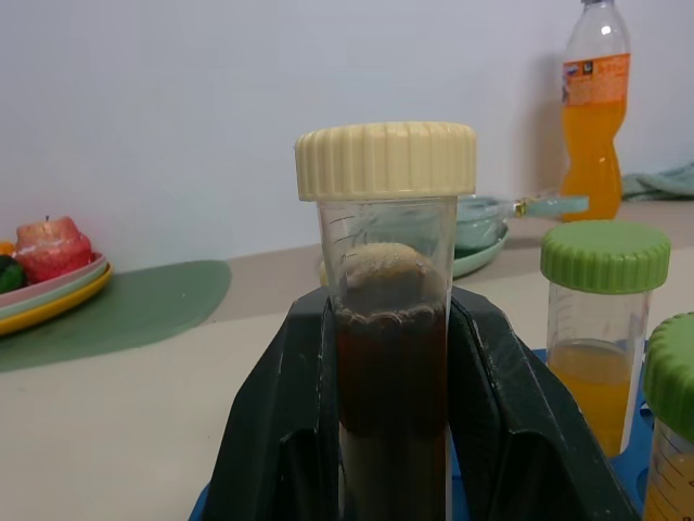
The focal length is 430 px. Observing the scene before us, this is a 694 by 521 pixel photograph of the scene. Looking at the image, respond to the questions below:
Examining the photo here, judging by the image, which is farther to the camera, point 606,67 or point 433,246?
point 606,67

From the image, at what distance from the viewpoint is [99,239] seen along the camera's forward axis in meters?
0.537

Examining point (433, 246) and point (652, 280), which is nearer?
point (433, 246)

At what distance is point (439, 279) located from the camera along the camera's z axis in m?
0.078

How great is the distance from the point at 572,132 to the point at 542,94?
7.8cm

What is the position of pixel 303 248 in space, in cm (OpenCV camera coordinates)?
(-5.6, -1.9, 55.4)

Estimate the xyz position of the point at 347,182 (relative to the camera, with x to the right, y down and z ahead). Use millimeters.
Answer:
(0, -13, 69)

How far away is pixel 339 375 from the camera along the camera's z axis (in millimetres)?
83

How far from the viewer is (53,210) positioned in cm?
52.1

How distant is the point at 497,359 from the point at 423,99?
0.495 m

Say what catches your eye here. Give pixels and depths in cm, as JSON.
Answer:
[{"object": "cream cap", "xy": [385, 161], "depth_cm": 6.6}]

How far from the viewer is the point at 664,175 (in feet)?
1.759

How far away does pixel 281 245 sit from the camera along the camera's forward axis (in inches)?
21.98

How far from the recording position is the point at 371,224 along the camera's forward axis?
0.075 m

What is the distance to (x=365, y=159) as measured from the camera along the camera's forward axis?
66mm

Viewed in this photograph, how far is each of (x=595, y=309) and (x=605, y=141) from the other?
1.373 ft

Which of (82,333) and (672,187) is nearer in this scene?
(82,333)

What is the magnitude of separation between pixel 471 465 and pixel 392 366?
20mm
